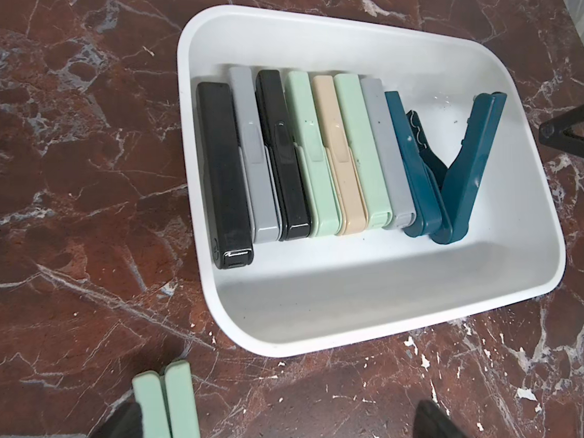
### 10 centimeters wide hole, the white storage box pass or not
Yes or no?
no

